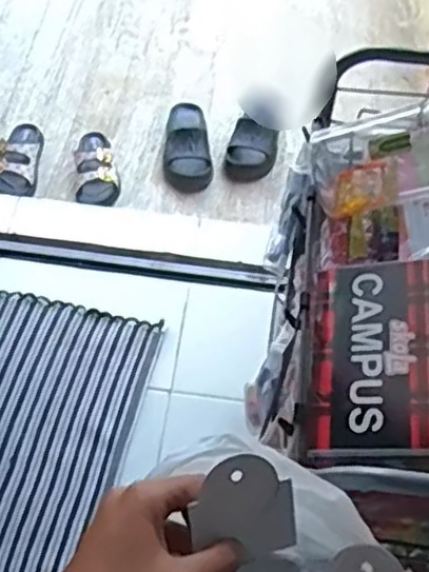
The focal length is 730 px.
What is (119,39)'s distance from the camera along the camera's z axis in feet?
6.45

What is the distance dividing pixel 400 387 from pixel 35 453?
0.85 m

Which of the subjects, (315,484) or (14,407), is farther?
(14,407)

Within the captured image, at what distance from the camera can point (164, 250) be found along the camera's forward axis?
152.6 centimetres

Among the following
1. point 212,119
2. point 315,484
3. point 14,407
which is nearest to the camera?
point 315,484

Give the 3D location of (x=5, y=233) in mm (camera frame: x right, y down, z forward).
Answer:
(-427, -108, 1492)

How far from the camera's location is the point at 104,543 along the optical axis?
1.177 ft

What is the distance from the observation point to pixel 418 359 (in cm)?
59.5

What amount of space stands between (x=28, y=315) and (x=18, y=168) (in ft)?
1.29

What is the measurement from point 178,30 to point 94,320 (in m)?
1.00

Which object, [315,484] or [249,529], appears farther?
[315,484]

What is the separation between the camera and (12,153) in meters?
1.63

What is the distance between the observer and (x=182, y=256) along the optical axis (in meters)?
1.51

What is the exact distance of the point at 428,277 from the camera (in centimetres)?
62.9

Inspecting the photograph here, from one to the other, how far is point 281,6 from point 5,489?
1.50 meters

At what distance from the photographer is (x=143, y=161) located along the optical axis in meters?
1.72

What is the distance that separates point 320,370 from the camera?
0.62 metres

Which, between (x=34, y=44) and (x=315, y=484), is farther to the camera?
(x=34, y=44)

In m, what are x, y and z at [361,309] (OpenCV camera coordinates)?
(0.127, 0.020, 0.637)

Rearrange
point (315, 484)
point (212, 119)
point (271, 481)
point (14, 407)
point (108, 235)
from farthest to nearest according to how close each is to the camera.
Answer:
1. point (212, 119)
2. point (108, 235)
3. point (14, 407)
4. point (315, 484)
5. point (271, 481)

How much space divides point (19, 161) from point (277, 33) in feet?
2.69

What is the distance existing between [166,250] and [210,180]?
0.24 meters

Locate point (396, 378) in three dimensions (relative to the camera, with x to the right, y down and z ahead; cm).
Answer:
(14.7, 7.5, 59.3)
